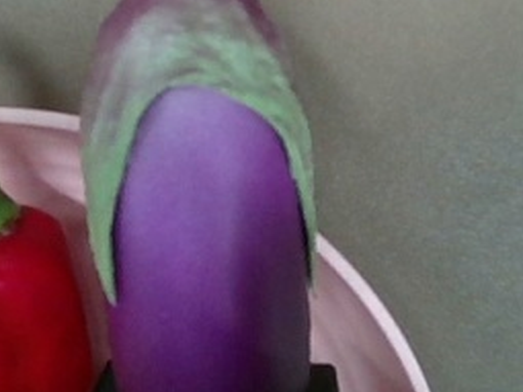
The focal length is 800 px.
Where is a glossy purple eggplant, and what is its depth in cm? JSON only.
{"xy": [195, 128], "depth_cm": 11.4}
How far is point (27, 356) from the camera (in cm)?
15.2
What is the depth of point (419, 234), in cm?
18.9
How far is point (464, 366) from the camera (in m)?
0.196
